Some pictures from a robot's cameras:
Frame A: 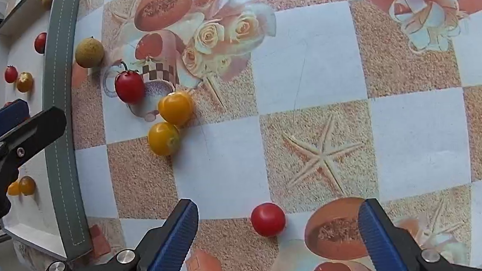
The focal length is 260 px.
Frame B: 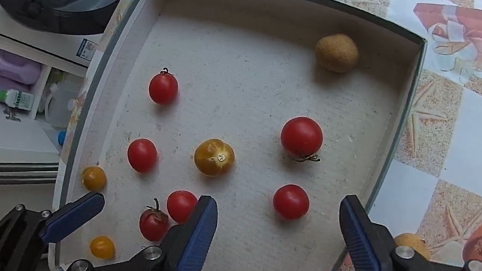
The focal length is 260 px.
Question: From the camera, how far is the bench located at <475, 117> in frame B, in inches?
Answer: around 5.3 inches

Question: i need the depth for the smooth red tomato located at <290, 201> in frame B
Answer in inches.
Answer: around 5.5 inches

